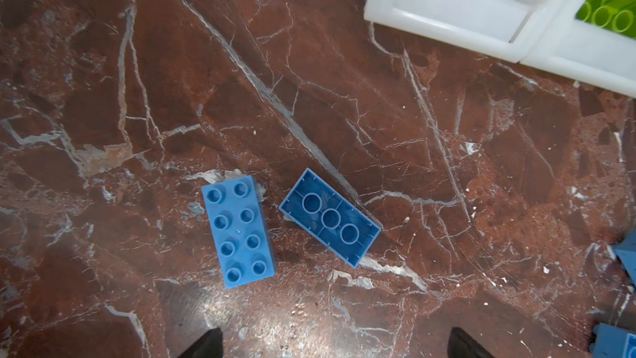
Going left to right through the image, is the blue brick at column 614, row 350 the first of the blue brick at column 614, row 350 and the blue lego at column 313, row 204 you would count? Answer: No.
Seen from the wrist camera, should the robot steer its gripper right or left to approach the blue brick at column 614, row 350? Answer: Right.
